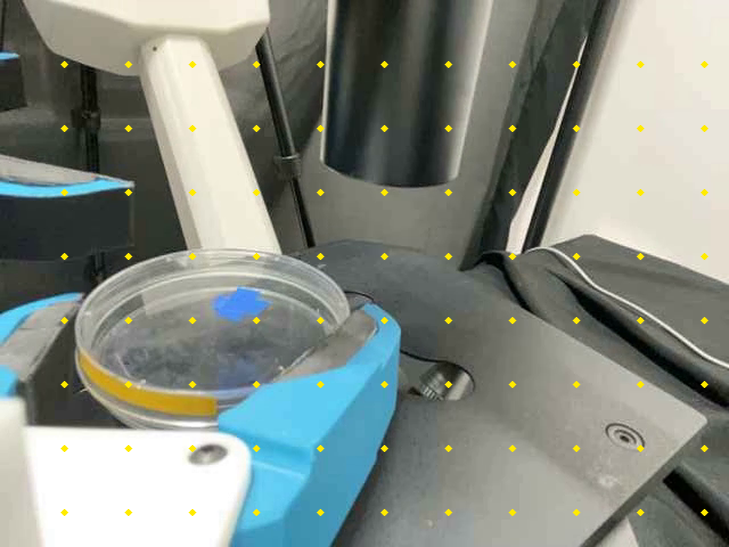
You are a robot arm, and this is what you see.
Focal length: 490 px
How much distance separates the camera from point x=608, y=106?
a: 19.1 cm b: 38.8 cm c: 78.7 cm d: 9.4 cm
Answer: c
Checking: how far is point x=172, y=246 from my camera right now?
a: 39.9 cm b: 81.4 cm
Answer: b
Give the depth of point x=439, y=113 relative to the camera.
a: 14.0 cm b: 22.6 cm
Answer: a
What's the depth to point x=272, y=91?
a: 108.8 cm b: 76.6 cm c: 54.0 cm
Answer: c
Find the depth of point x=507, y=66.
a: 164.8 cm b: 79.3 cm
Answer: b
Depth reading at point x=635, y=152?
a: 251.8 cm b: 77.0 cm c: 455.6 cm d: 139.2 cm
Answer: b
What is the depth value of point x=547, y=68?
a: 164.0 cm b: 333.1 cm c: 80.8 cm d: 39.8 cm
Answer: c
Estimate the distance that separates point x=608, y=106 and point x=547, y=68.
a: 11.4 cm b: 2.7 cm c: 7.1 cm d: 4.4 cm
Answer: a
